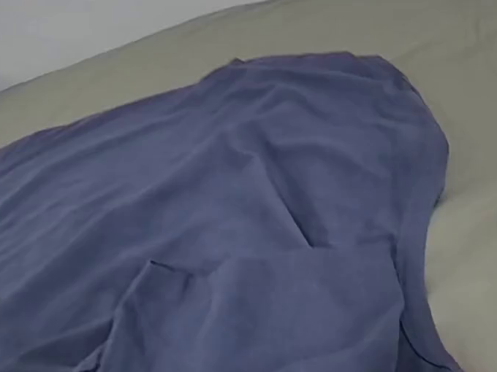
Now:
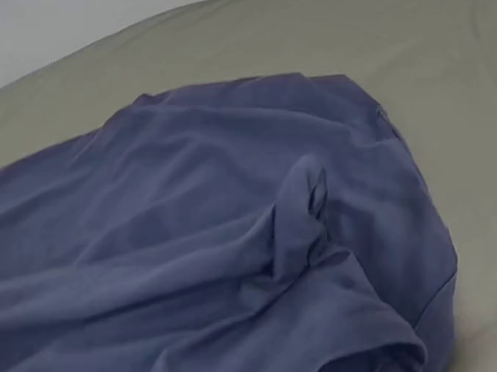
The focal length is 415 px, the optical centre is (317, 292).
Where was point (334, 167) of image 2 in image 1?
[372, 105]
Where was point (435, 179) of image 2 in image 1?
[440, 113]
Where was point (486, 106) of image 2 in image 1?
[479, 75]
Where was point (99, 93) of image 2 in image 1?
[179, 66]
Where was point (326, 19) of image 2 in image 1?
[364, 19]
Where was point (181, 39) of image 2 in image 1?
[244, 30]
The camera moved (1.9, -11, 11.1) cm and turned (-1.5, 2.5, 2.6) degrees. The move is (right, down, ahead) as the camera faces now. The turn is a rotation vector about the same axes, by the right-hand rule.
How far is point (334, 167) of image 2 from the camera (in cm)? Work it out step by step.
Same point in image 1: (372, 105)
Lens distortion: too large to triangulate
Depth ≈ 23.7 cm
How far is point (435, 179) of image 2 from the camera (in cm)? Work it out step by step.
Same point in image 1: (440, 113)
Lens distortion: too large to triangulate
Depth ≈ 23.6 cm
